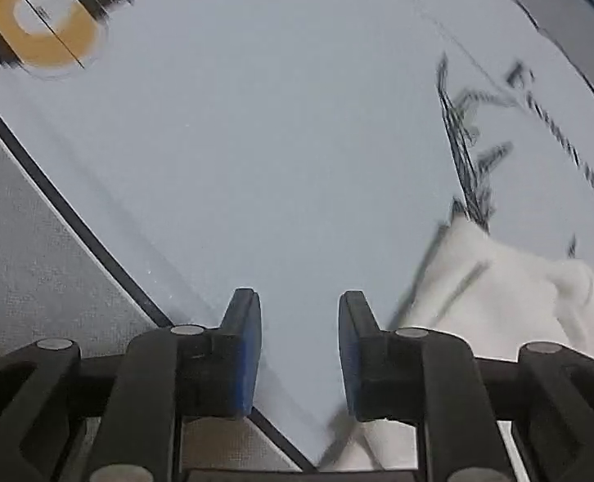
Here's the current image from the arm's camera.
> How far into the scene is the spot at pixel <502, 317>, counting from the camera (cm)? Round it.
About 27 cm from the camera.
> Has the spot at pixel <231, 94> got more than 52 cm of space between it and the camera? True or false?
False.
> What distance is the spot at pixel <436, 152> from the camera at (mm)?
It's 306 mm away.
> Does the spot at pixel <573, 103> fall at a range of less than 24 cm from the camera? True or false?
False.
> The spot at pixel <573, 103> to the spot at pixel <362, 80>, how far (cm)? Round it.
About 18 cm, straight-line.
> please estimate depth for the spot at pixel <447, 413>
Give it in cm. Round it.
Somewhere near 8 cm.
